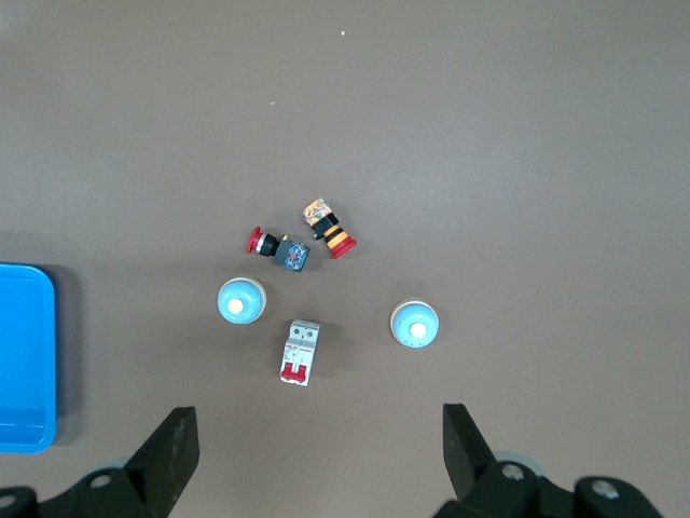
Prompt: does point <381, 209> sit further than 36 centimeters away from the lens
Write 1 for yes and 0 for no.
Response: 1

